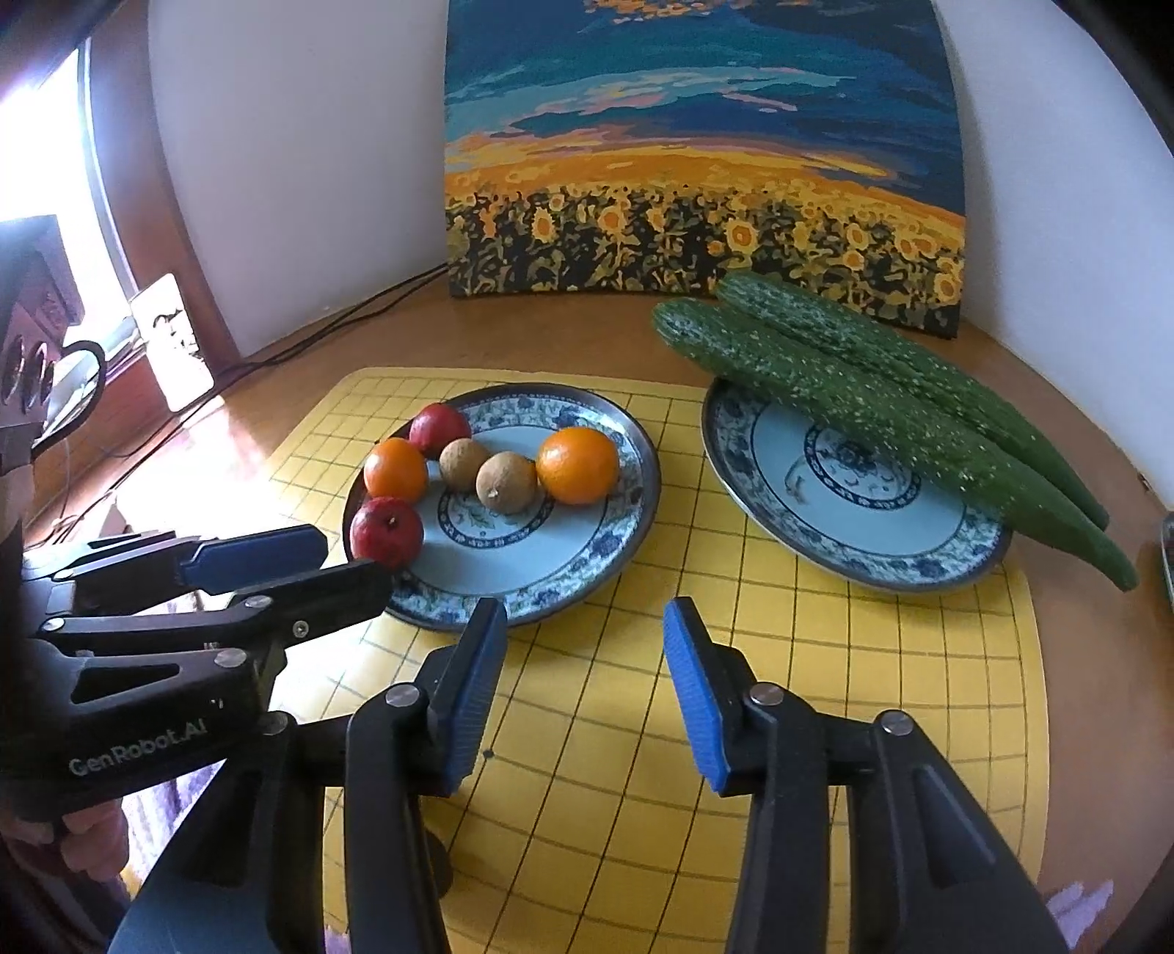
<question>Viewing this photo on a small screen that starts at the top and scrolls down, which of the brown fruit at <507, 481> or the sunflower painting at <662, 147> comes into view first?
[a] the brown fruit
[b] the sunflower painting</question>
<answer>b</answer>
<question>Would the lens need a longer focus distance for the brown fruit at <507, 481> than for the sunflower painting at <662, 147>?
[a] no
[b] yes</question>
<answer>a</answer>
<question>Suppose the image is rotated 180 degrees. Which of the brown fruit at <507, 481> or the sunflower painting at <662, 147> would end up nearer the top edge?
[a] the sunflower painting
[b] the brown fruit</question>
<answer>b</answer>
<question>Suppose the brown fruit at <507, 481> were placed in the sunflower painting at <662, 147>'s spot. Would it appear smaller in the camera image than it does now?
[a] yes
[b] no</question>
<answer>a</answer>
